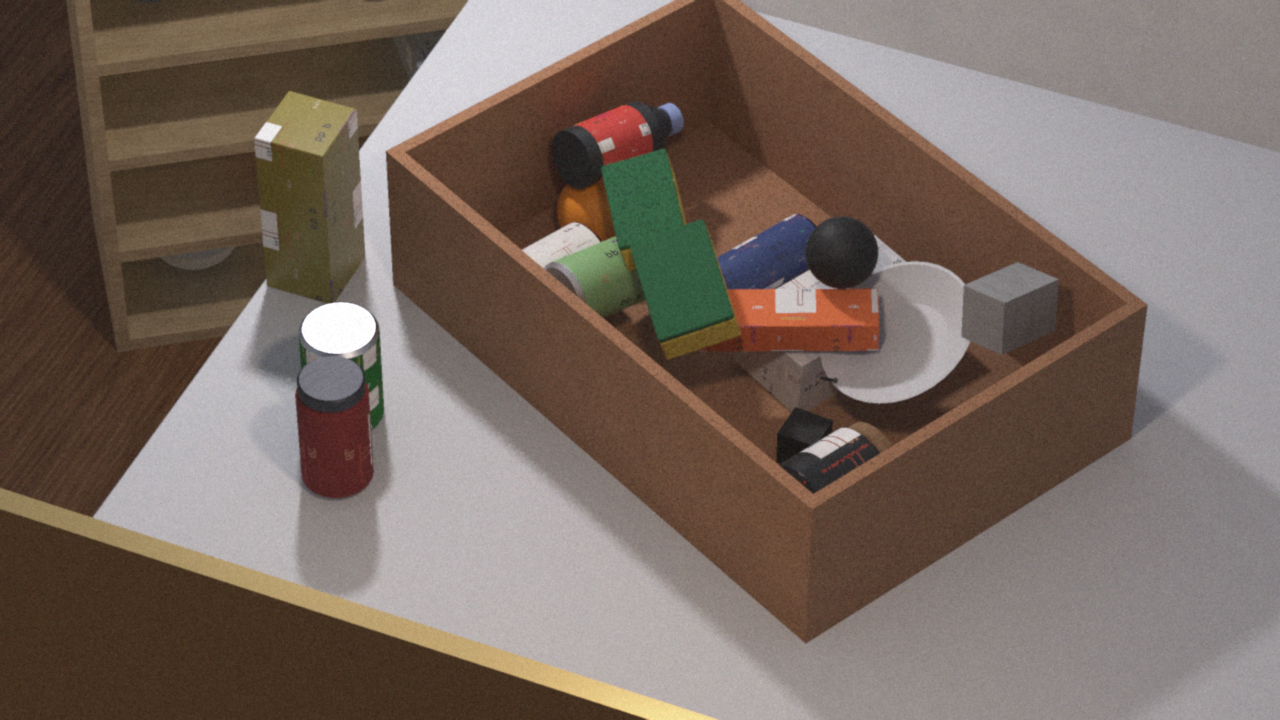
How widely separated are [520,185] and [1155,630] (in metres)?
0.780

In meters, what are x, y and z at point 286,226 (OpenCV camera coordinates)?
(-0.333, -0.126, 3.780)

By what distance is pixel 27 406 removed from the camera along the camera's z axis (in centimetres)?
502.9

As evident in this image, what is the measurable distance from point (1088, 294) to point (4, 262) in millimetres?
2016

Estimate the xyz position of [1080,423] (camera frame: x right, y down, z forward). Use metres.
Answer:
(0.398, 0.057, 3.624)

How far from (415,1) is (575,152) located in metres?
1.113

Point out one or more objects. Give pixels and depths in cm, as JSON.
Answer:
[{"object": "plate", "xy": [905, 335], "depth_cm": 367.6}, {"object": "jar", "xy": [334, 427], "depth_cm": 357.4}]

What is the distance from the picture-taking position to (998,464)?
11.702 ft

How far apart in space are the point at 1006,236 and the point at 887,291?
0.120 meters

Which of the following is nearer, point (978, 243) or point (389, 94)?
point (978, 243)

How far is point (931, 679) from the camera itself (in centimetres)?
348.8

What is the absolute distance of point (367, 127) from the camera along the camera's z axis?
4935mm

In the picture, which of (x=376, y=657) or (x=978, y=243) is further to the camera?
(x=978, y=243)

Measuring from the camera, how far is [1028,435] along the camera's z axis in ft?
11.724

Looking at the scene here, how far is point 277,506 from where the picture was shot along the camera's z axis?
11.932 feet

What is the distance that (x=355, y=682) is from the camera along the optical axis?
3100mm

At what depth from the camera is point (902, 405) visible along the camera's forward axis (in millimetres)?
3729

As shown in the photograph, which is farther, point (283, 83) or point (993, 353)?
point (283, 83)
